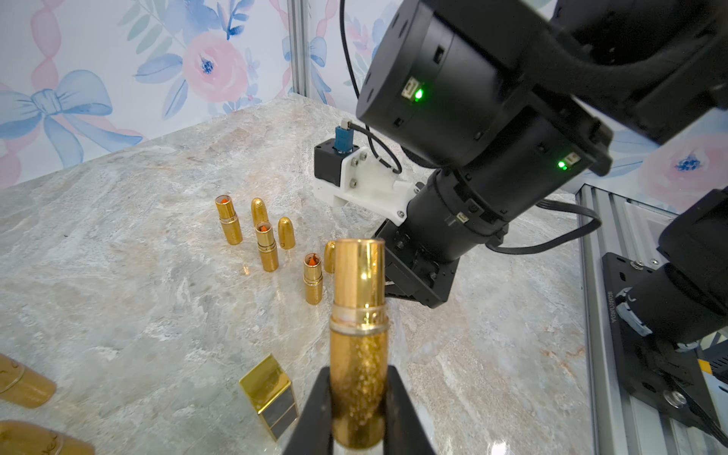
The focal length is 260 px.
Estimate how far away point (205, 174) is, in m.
0.412
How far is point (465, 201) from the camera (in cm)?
15.5
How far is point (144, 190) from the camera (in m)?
0.373
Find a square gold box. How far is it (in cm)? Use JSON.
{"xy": [266, 383], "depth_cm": 15.1}
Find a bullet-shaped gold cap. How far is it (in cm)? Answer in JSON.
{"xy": [286, 239], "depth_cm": 31.6}
